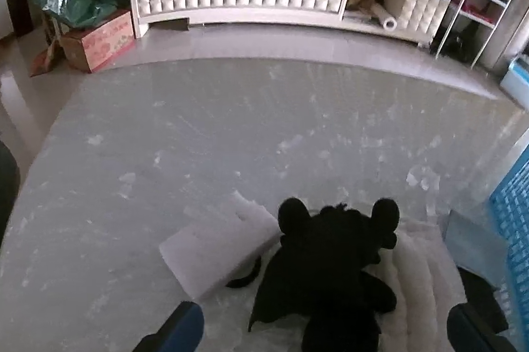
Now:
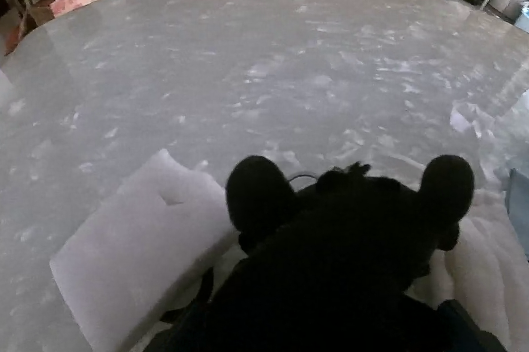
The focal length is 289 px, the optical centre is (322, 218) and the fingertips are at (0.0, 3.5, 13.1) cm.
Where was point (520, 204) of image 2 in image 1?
[455, 232]
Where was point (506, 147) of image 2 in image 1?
[449, 194]
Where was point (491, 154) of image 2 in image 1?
[435, 199]
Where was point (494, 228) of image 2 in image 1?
[428, 243]
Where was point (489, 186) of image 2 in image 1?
[429, 219]
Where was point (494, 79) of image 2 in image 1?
[449, 146]
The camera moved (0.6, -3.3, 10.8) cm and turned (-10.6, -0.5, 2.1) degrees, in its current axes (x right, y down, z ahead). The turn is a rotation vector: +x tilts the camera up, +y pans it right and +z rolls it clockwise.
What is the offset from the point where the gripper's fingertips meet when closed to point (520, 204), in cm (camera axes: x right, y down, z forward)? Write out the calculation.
Same point in image 1: (455, 232)
Lens distortion: too large to triangulate
Depth by eye ≈ 15.5 cm
Right of the camera ≈ 12.8 cm
Down from the camera ≈ -0.9 cm
From the fingertips = (right, down, depth) - fingertips = (12.8, -0.9, 15.5) - (0.0, 3.5, 13.1) = (12.8, -4.4, 2.4) cm
Would the fingertips close on that exact spot? no
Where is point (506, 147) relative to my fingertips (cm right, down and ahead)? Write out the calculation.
Same point in image 1: (449, 194)
Lens distortion: too large to triangulate
Depth by eye ≈ 17.2 cm
Right of the camera ≈ 13.2 cm
Down from the camera ≈ -5.1 cm
From the fingertips = (right, down, depth) - fingertips = (13.2, -5.1, 17.2) - (0.0, 3.5, 13.1) = (13.2, -8.6, 4.1) cm
Would the fingertips close on that exact spot? no
